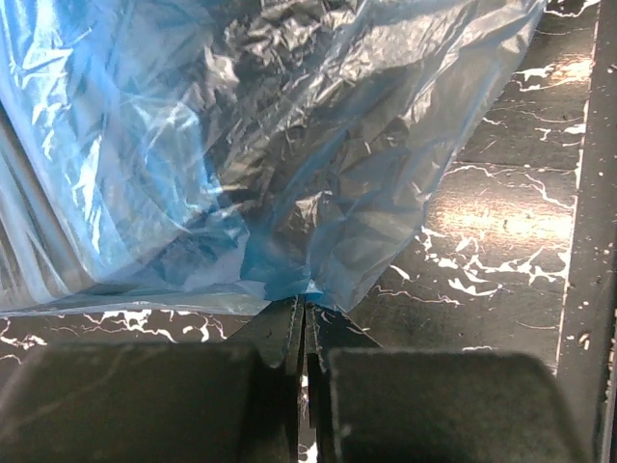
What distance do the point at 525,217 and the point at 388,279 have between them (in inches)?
4.75

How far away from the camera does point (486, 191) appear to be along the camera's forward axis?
30.9cm

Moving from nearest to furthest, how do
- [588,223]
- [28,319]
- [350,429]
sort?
[350,429]
[588,223]
[28,319]

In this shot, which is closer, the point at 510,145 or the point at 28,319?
the point at 510,145

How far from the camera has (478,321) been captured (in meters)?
0.303

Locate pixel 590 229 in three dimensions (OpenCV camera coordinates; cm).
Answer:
(21.7, -0.5, 28.7)

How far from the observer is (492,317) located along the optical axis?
0.985 feet

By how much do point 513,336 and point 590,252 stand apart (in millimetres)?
87

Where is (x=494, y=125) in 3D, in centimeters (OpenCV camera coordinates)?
(15.3, -9.1, 31.0)

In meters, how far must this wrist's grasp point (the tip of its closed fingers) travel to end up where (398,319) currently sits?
0.196

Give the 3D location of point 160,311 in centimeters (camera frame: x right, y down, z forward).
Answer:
(-15.7, 8.0, 39.3)

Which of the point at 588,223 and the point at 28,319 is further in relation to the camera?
the point at 28,319

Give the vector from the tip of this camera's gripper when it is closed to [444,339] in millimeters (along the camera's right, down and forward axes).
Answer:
(113, 67, 160)

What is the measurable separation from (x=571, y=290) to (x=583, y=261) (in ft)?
0.079

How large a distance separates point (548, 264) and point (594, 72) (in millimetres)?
156

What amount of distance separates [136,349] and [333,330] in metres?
0.061

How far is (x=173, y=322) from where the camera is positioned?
38.7cm

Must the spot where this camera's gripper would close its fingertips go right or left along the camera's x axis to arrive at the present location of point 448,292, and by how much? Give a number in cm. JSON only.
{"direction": "right", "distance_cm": 11.7}

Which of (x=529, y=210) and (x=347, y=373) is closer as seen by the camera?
(x=347, y=373)

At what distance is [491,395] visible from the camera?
0.031 m

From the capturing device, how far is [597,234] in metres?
0.286

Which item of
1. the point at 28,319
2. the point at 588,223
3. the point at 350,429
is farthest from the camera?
the point at 28,319

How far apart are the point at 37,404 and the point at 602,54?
0.397 meters

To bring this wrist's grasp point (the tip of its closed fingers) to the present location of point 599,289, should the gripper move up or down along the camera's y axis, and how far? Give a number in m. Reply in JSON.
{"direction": "down", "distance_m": 0.022}

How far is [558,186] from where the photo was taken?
0.294 m

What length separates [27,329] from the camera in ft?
1.463

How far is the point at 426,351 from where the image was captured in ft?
0.108
